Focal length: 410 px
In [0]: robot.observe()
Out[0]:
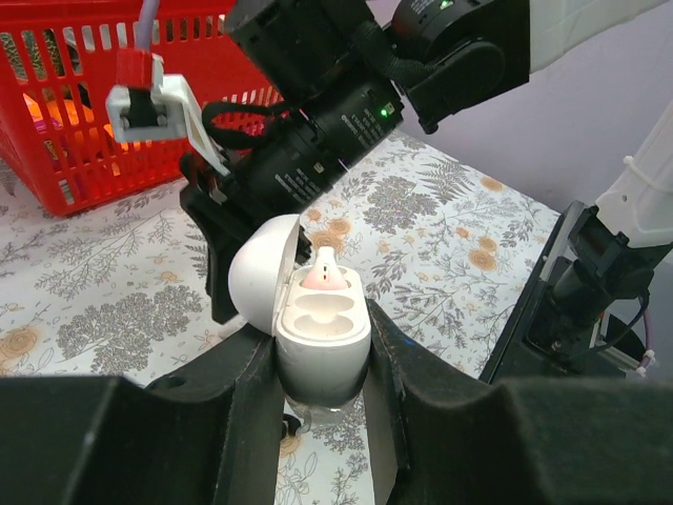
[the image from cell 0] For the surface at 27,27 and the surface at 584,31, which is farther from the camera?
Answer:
the surface at 27,27
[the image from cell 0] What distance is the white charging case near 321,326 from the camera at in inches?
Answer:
4.1 inches
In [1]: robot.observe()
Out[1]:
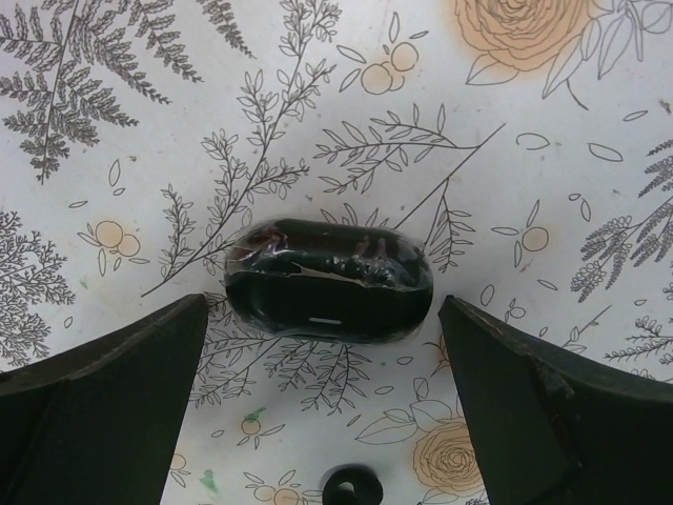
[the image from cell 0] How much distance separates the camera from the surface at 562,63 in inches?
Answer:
25.0 inches
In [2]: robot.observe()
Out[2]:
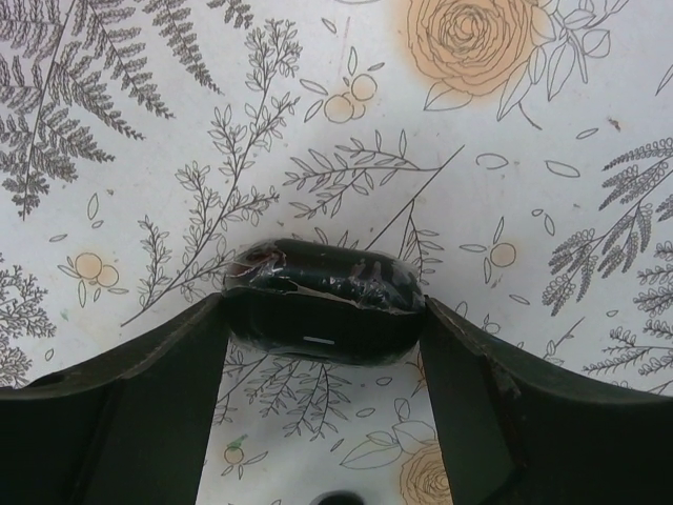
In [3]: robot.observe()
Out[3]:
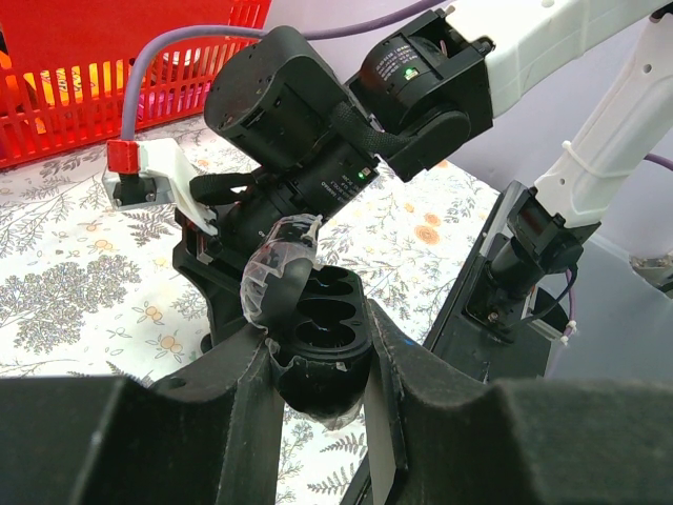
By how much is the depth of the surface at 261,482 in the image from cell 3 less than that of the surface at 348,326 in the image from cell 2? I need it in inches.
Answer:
1.8 inches
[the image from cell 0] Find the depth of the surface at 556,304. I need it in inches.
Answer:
20.2 inches
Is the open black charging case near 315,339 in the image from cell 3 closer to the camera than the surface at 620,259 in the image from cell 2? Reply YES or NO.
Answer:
YES
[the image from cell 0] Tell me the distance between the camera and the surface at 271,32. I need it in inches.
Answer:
8.2 inches
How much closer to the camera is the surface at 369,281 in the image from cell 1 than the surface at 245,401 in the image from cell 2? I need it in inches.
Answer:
1.6 inches
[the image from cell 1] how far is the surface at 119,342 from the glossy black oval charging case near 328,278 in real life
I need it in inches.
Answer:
2.3 inches
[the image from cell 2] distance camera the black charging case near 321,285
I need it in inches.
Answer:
4.9 inches
